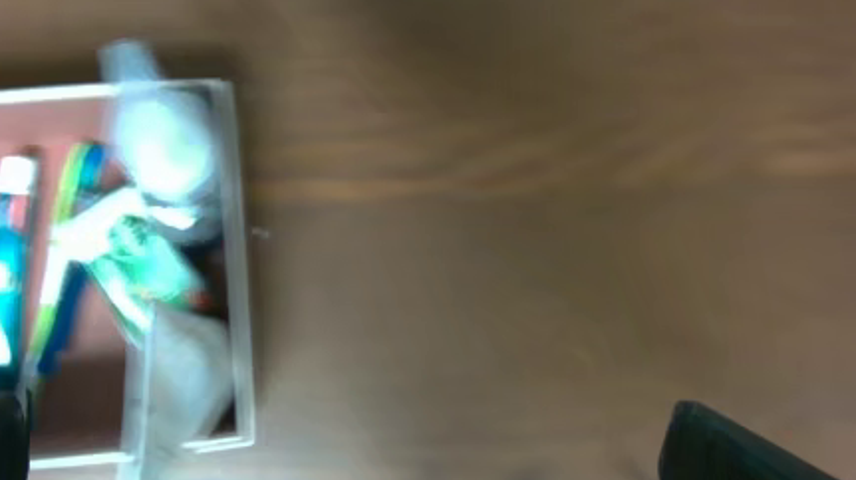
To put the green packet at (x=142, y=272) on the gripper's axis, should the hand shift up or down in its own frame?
It's down.
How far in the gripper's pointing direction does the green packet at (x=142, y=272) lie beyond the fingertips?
Looks like 10.6 inches.
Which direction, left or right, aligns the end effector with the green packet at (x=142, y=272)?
Easy: left.
